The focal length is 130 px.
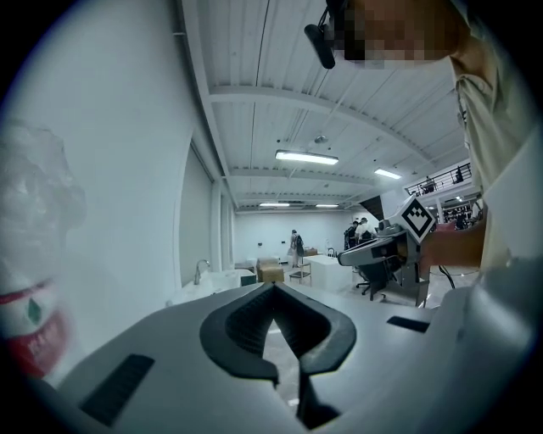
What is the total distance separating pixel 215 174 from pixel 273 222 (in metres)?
2.614

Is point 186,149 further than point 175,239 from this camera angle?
Yes

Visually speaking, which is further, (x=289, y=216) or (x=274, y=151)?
(x=289, y=216)

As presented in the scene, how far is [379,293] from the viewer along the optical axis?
5.761 ft

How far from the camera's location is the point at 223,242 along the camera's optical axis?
3.507 meters

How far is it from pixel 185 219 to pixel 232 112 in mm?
1688

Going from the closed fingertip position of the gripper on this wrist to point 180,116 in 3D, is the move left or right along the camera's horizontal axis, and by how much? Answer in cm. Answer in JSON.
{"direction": "left", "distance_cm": 89.6}

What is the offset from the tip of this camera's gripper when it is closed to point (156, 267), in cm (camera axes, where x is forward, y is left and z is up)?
(55.0, 79.2, -28.6)

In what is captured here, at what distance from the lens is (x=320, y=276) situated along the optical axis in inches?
110.39

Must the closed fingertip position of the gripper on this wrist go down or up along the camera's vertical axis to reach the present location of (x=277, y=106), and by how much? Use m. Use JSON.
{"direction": "up", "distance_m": 1.663}

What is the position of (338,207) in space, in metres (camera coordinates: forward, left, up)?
(4.986, -2.813, 0.437)

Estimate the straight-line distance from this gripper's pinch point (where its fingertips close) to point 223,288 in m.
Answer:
1.621

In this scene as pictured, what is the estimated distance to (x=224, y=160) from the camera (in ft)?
7.842

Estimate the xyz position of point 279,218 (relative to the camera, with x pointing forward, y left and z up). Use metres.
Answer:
(4.636, -0.281, -0.024)

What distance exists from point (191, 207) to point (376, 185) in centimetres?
546.9

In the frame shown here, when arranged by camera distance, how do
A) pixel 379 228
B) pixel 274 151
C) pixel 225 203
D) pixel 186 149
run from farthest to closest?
pixel 225 203 > pixel 274 151 > pixel 186 149 > pixel 379 228

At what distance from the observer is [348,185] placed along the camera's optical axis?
3911 mm

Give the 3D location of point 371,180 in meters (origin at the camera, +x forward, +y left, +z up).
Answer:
(3.769, -3.520, 1.304)

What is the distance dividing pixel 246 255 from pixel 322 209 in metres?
3.407

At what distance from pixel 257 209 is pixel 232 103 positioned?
11.268 feet

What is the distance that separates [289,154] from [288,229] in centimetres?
298.0

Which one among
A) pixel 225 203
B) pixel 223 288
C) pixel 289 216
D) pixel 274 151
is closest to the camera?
pixel 223 288

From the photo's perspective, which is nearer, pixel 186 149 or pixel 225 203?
pixel 186 149

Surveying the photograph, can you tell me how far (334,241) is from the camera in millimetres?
4734

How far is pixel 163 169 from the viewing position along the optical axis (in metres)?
0.778

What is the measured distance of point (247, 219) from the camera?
4.505 metres

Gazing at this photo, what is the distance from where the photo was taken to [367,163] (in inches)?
110.65
